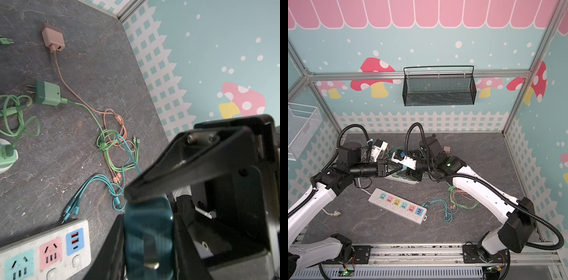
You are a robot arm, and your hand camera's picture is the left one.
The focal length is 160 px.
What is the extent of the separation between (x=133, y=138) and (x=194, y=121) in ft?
1.09

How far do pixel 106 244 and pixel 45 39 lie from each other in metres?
0.47

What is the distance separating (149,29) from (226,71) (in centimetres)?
39.2

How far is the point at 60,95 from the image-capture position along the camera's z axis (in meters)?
0.39

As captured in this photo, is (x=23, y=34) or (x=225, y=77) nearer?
(x=23, y=34)

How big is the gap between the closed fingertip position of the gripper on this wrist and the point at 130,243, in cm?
1.6

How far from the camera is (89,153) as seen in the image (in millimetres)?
413

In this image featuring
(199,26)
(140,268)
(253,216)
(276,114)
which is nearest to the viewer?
(140,268)

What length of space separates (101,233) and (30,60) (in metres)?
0.40

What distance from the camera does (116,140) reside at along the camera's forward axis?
490 millimetres

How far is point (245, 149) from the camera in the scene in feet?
0.30

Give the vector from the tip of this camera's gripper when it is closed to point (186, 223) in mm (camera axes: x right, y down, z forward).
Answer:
(38, 23, 47)

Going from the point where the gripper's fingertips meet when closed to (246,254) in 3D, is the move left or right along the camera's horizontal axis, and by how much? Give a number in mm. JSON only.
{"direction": "right", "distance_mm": 64}

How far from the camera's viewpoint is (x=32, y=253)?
0.849 ft

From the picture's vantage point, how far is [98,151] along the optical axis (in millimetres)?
436

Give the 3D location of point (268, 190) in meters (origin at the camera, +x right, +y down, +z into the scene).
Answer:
(0.085, 0.031, 0.099)

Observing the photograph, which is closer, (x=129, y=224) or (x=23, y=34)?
(x=129, y=224)

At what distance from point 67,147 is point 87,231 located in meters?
0.17

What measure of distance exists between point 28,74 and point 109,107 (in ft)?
0.71

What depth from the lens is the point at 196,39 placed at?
2.030 feet

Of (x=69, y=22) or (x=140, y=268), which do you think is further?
(x=69, y=22)

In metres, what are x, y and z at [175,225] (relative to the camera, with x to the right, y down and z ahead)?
(0.019, 0.042, 0.083)

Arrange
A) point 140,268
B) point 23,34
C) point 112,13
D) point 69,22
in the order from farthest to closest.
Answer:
point 112,13
point 69,22
point 23,34
point 140,268

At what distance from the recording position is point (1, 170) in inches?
10.02

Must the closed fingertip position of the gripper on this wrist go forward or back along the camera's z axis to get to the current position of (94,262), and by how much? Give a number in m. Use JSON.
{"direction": "back", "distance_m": 0.032}

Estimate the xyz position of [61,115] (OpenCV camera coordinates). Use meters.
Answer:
(-0.184, -0.054, 0.381)

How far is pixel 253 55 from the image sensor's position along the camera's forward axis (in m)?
0.54
